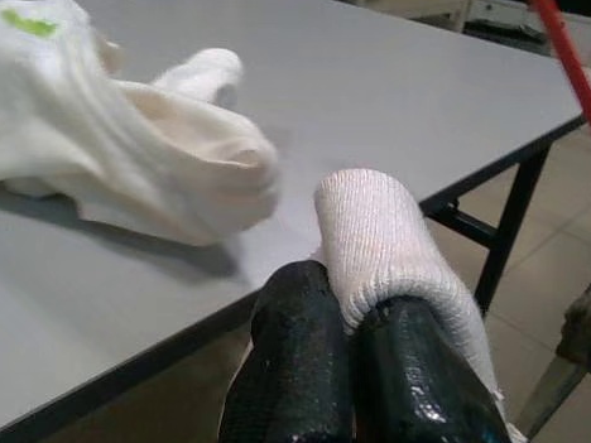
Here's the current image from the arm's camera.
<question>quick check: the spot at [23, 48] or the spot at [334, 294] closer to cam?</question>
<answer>That's the spot at [334, 294].</answer>
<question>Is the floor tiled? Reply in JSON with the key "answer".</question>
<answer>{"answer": "yes"}</answer>
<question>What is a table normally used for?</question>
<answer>Putting things on or working at.</answer>
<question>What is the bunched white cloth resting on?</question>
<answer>The bunched white cloth is resting on the table.</answer>
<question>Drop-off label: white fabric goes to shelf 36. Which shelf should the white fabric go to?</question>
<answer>The white fabric should go to shelf 36.</answer>
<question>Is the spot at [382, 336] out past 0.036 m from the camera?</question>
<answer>Yes</answer>
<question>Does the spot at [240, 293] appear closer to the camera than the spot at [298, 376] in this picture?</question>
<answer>No</answer>
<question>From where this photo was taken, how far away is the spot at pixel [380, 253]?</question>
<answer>I'd say 0.078 m.</answer>
